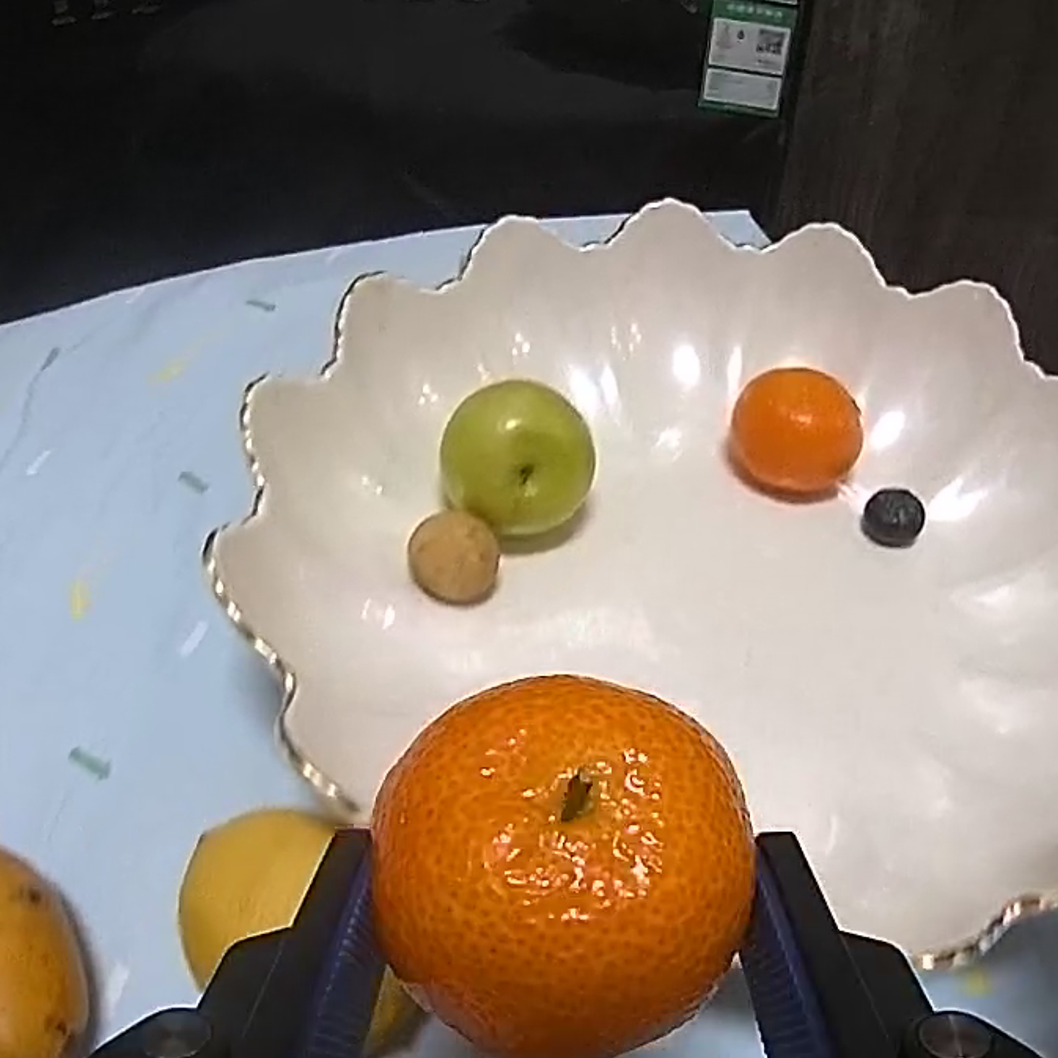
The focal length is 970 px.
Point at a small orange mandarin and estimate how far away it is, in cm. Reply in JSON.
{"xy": [796, 431], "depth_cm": 31.0}
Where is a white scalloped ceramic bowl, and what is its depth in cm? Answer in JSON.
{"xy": [969, 675], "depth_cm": 28.0}
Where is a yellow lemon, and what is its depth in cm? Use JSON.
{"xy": [261, 895], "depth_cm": 18.6}
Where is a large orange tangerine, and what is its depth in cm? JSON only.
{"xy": [563, 871], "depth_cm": 9.6}
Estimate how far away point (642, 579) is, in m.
0.303
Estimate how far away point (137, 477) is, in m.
0.326
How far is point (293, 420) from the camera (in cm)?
26.7
